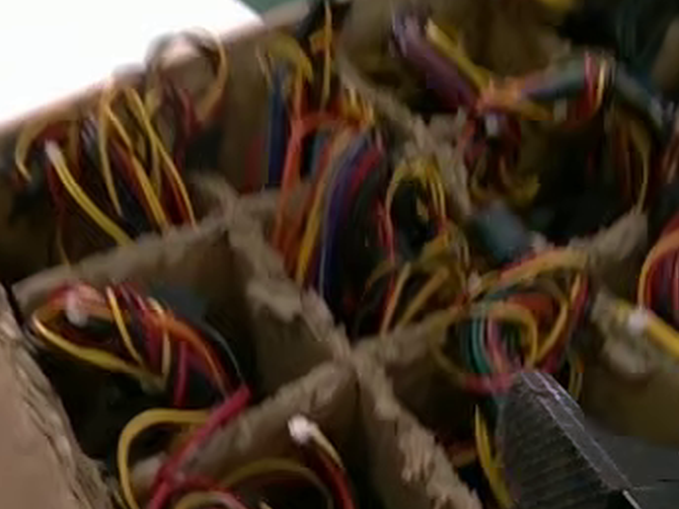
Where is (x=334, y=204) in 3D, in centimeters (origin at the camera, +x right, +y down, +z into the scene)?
(-0.3, -1.7, 31.0)

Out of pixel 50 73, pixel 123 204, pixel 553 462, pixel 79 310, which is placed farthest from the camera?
pixel 50 73

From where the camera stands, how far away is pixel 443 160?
365 millimetres

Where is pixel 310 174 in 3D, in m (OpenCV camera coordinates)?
(-0.012, -0.029, 0.322)

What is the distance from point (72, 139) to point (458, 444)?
18.9 cm

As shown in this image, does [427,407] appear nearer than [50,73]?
Yes

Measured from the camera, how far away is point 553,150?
0.384 meters

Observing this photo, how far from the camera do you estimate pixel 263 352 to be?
338 millimetres

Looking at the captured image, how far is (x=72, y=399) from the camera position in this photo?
29.0 centimetres

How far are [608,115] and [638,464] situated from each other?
26.0cm

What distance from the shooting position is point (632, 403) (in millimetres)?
319

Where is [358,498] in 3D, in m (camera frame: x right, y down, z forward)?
(0.006, 0.087, 0.306)

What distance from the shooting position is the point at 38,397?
25.5 cm

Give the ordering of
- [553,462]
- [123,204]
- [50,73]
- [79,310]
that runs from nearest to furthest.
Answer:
[553,462], [79,310], [123,204], [50,73]

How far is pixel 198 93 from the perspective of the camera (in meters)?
0.357

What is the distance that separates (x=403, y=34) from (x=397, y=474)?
0.205 metres

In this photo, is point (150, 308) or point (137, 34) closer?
point (150, 308)

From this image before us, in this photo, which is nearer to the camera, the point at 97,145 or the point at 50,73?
the point at 97,145

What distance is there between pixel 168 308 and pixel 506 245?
129mm

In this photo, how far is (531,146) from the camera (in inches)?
15.03

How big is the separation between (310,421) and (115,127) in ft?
0.443

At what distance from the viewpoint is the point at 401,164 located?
0.365 metres

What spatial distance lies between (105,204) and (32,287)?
0.152ft
